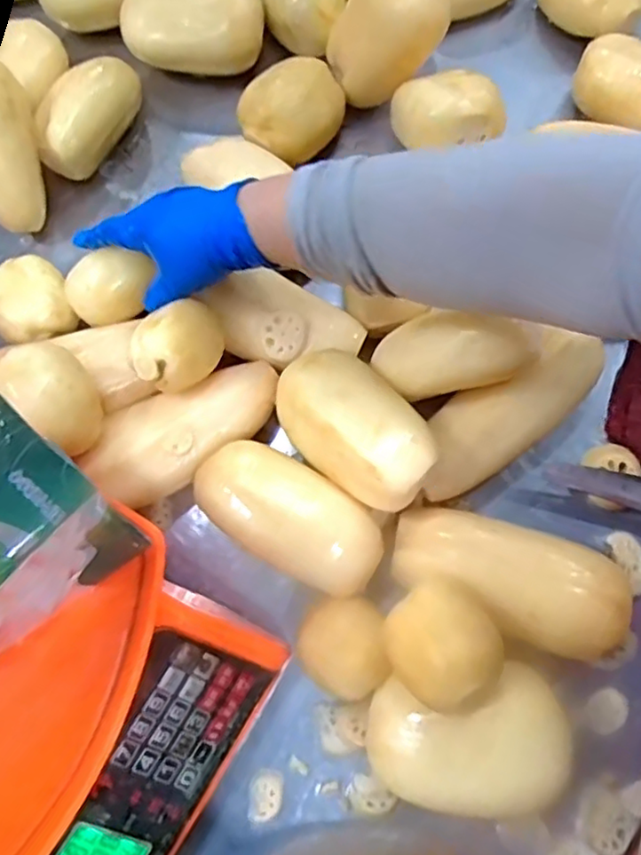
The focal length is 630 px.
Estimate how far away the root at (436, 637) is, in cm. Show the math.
Endpoints: (401, 599), (484, 690)
Actual size ≈ 7.6 cm
Size in pixels = sqrt((484 - 401)^2 + (690 - 599)^2) = 123 px
Distance from the camera = focal length * actual size / size in pixels = 630 * 7.6 / 123 = 38.9 cm
